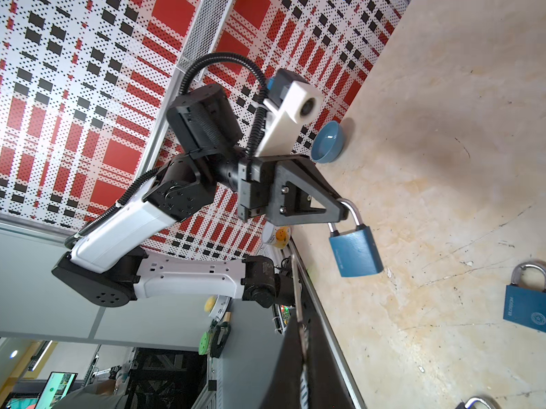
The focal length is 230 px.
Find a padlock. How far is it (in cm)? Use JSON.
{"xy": [529, 306], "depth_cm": 22.9}
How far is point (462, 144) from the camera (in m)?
0.358
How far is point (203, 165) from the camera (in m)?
0.305
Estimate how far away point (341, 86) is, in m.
0.715
